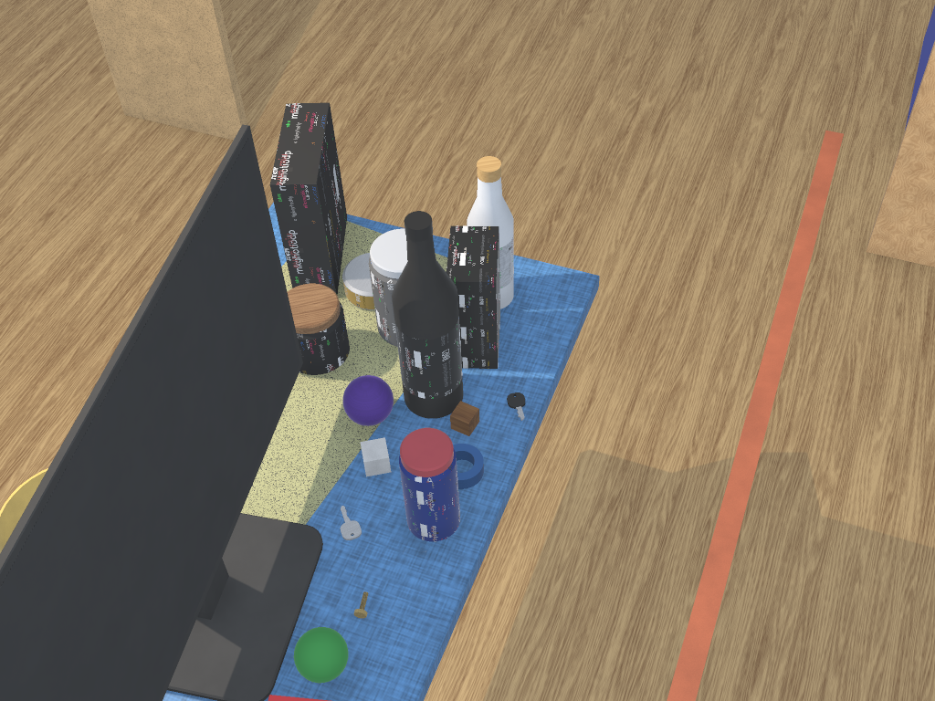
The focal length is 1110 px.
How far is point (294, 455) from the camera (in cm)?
136.6
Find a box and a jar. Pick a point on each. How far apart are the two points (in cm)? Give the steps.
Box: at (477, 292), depth ≈ 133.8 cm
Jar: at (319, 328), depth ≈ 138.2 cm
Gap across the image ≈ 20.0 cm
Depth gap = 138.2 − 133.8 = 4.4 cm
Straight-line distance = √(gap across the image² + depth gap²) = √(20.0² + 4.4²) = 20.5 cm
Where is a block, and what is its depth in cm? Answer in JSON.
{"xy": [465, 418], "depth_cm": 136.2}
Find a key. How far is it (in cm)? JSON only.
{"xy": [350, 527], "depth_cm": 129.3}
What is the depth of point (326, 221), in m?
1.45
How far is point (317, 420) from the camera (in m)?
1.40
